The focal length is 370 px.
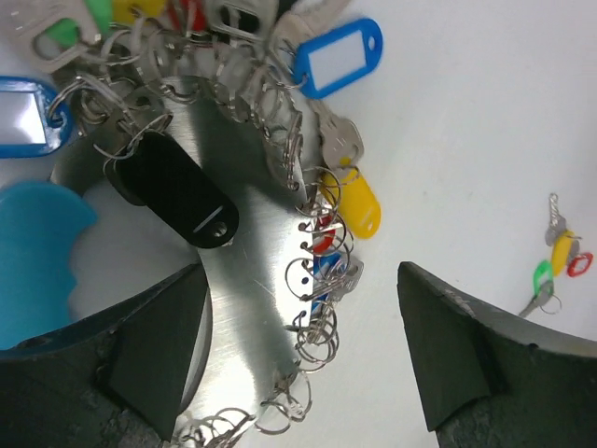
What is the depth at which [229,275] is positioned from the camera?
15.5cm

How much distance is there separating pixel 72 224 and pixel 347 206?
0.370 feet

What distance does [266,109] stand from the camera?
0.436 ft

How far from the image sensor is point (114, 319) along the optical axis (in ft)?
0.290

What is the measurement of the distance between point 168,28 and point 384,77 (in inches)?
3.72

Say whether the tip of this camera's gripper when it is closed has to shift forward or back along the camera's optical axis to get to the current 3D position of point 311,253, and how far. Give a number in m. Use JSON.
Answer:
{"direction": "forward", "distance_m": 0.024}

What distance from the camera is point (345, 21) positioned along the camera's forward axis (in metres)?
0.145

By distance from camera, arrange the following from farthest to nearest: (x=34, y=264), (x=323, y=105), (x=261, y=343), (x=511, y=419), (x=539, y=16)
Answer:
(x=539, y=16) > (x=261, y=343) > (x=323, y=105) > (x=34, y=264) > (x=511, y=419)

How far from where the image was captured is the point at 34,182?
0.107m

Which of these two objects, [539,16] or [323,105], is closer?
[323,105]

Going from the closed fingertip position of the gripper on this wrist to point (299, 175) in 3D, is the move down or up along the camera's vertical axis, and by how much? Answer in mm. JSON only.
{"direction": "up", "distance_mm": 39}

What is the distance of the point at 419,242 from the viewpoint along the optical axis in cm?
21.6

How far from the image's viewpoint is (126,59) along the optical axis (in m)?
0.107

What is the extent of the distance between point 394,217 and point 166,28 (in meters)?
0.138

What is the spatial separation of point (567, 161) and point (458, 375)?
0.874 feet

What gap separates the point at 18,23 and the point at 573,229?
0.398 meters

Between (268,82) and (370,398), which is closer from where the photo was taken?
(268,82)

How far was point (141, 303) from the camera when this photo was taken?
0.326 ft

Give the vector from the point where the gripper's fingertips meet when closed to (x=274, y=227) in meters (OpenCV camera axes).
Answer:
(-0.010, -0.017, 0.009)

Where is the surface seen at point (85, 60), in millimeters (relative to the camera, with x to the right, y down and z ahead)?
(-63, -47, 103)

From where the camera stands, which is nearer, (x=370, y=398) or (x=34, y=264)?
(x=34, y=264)

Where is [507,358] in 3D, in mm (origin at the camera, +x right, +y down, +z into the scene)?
(39, 26, 68)

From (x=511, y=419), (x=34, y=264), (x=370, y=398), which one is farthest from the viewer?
(x=370, y=398)

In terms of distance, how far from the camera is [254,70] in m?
0.127

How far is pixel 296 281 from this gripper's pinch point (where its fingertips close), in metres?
0.026

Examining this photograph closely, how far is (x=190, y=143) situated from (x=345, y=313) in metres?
0.125

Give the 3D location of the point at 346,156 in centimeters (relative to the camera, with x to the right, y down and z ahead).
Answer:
(1.9, -3.1, 16.6)
